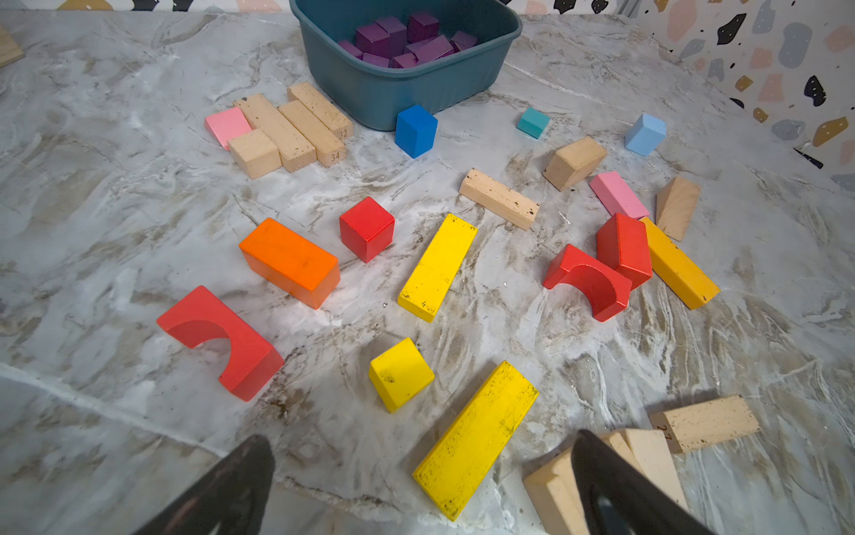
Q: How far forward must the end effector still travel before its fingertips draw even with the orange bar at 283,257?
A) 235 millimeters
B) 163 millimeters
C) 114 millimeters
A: C
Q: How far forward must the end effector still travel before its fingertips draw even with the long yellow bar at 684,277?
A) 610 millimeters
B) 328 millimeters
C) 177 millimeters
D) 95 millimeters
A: C
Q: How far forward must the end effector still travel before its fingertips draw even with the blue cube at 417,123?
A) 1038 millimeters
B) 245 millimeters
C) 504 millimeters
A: B
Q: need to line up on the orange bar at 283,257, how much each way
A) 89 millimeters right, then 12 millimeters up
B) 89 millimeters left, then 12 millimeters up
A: B
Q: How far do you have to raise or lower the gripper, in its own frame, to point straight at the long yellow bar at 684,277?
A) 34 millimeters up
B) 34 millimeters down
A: B
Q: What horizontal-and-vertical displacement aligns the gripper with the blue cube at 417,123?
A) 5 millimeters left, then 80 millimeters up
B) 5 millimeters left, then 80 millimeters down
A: A
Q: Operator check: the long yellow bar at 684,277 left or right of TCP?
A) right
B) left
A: A
